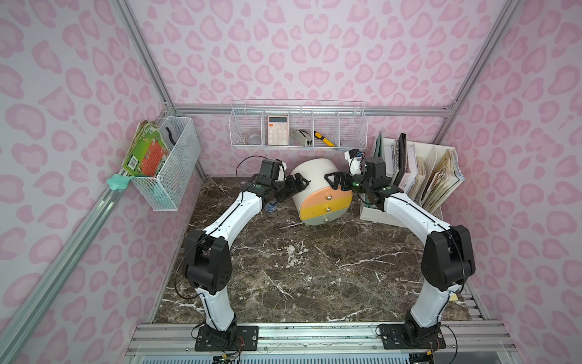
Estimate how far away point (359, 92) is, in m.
0.939
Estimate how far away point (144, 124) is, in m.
0.720
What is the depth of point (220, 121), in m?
1.033
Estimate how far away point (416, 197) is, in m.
1.036
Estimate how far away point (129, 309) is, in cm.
75.1
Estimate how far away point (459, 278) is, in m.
0.503
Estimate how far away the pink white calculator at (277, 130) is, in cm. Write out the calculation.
Physical span ~ 12.7 cm
Endpoints: (277, 115), (277, 145)
Apparent span = 145 - 115 = 30 px
Focal length ~ 230 px
Distance from the camera = focal length * physical span / apparent span = 230 * 12.7 / 30 = 97.4 cm
